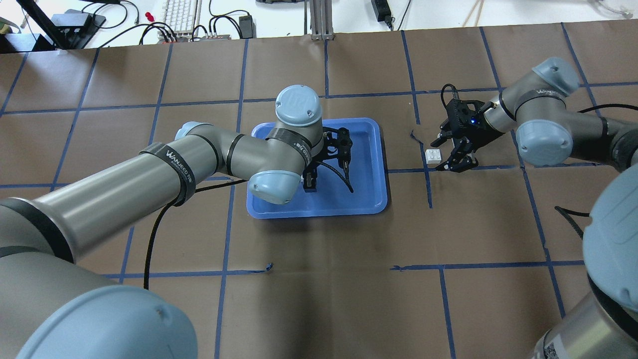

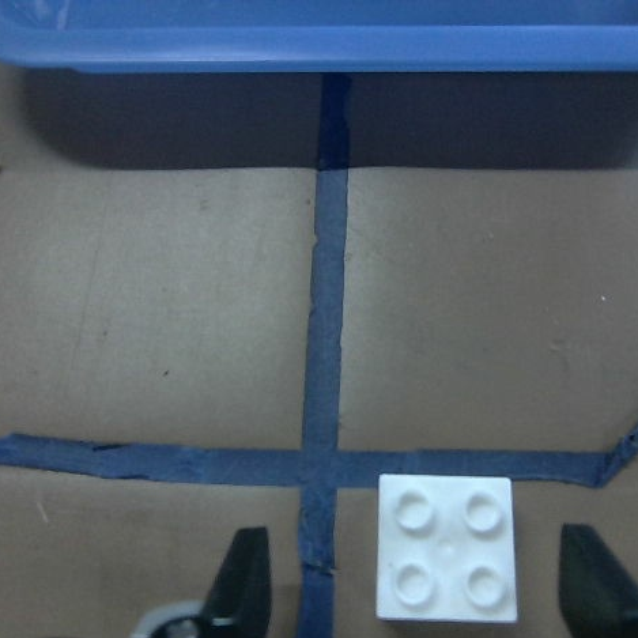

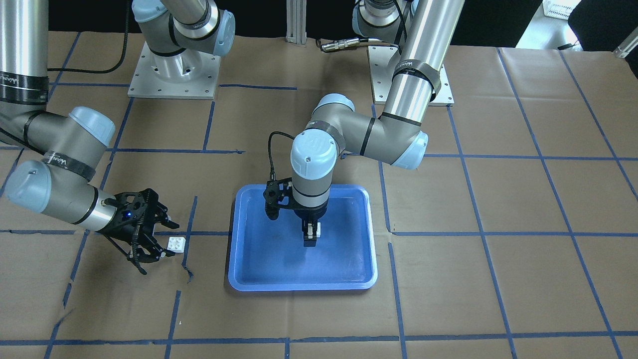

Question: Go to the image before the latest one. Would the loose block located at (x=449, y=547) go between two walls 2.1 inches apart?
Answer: Yes

